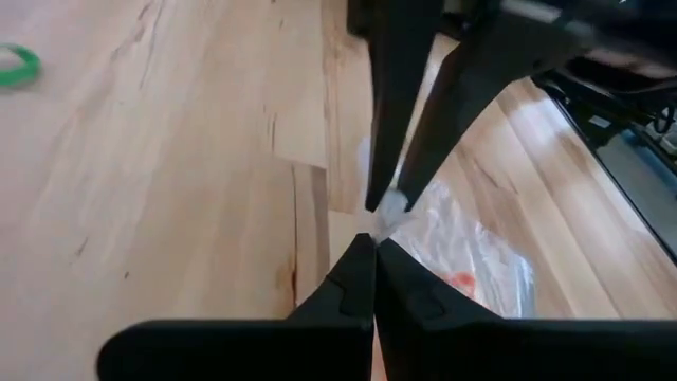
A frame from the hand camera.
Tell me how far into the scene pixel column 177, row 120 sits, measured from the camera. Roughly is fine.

Approximately 19 centimeters.

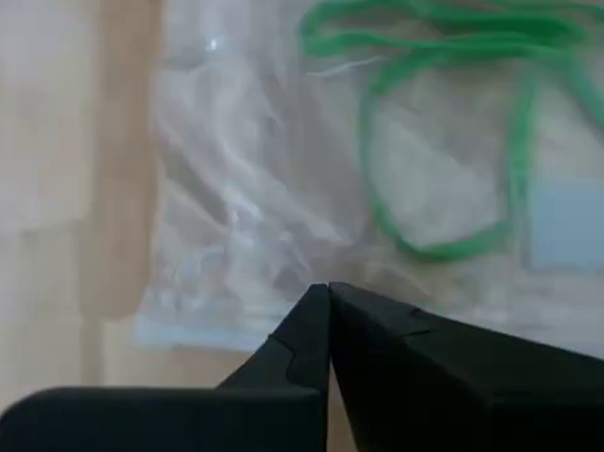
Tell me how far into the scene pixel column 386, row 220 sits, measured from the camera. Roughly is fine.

Approximately 11 centimeters.

